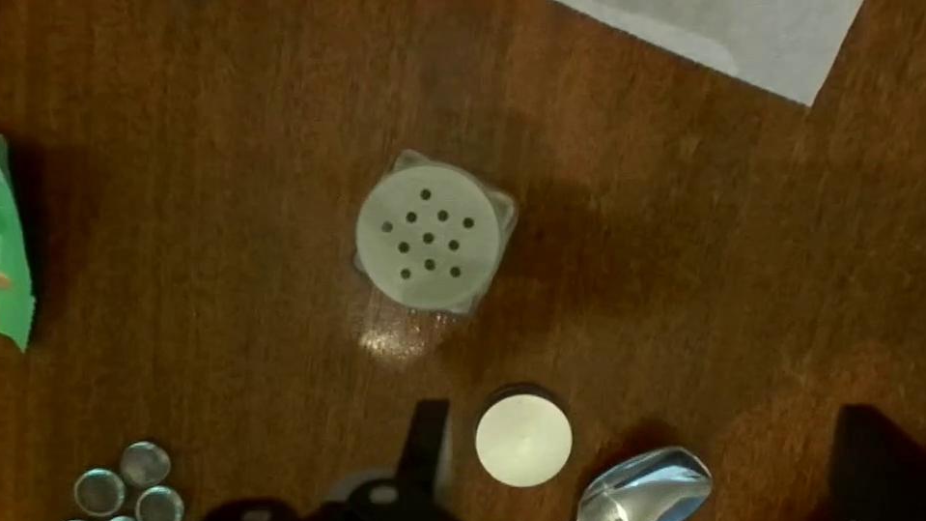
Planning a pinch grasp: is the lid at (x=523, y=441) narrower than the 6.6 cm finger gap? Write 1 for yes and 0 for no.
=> 1
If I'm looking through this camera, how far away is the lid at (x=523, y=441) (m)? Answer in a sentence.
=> The estimated depth of the lid at (x=523, y=441) from the camera is 0.303 m.
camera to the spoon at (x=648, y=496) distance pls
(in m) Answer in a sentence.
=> Looking through the camera, the spoon at (x=648, y=496) is about 0.299 m away.
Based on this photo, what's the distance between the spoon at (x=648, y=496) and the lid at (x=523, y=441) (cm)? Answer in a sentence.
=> Going straight from the spoon at (x=648, y=496) to the lid at (x=523, y=441) covers 5.7 cm.
